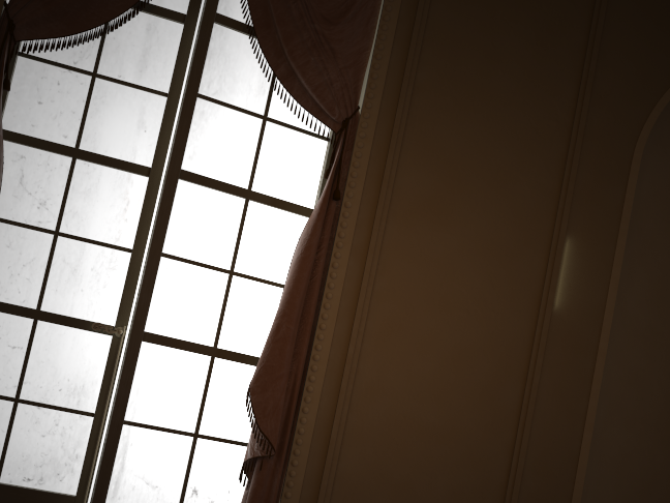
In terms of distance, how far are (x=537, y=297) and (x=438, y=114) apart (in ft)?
2.58

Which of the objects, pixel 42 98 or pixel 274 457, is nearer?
pixel 274 457

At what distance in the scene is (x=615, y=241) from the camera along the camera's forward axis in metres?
3.32

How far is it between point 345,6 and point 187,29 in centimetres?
62

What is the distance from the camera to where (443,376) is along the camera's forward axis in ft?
10.9

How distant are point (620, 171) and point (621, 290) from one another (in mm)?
435

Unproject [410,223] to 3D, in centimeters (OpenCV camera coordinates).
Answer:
(28, -10, 344)

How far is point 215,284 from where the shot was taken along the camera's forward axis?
3.49m

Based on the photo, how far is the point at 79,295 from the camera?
3.43m

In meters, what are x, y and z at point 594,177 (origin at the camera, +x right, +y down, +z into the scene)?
(0.95, -0.27, 3.39)

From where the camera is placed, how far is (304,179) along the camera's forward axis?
12.1 feet

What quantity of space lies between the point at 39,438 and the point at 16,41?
55.3 inches

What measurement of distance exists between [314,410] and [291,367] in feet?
0.59

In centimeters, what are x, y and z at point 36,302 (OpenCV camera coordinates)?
(-110, 19, 339)

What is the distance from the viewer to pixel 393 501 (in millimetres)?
3244

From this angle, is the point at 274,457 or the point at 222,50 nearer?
the point at 274,457

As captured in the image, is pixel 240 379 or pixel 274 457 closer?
pixel 274 457

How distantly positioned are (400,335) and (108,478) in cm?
118

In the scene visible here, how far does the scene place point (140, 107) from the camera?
11.7ft

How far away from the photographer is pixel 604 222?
335cm

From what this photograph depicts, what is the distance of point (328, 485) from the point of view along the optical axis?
325cm
